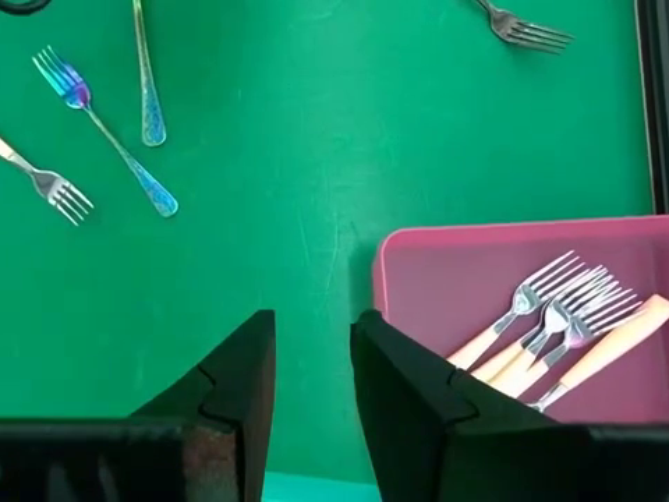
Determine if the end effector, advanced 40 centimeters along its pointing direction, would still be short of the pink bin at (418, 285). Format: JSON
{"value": false}
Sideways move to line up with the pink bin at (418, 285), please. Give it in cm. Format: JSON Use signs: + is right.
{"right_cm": 11.2}
